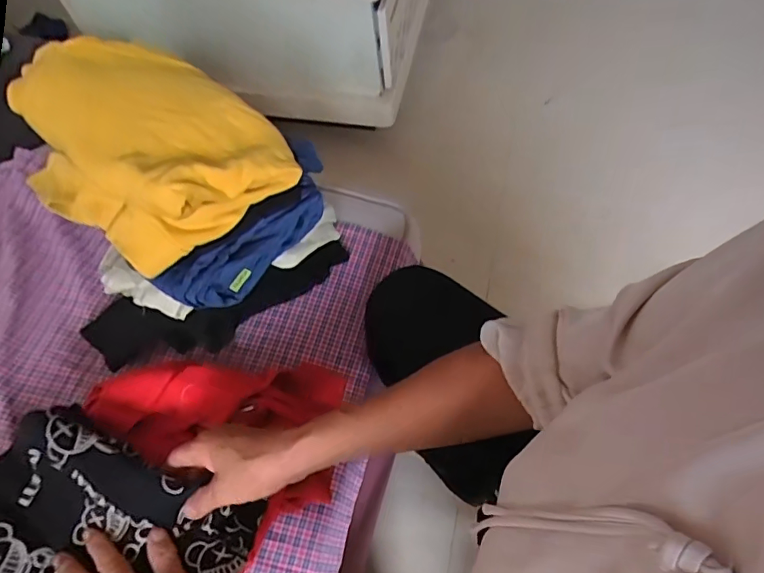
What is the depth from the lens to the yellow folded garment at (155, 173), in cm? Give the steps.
Edges: (23, 67), (239, 220)
Real size across the line of sight ≈ 23.2 cm
Size in the image = √((239 − 23)² + (220 − 67)²) = 265 px
Focal length ≈ 510 px
Distance = focal length × real size / size in the image = 510 × 23.2 / 265 = 44.6 cm
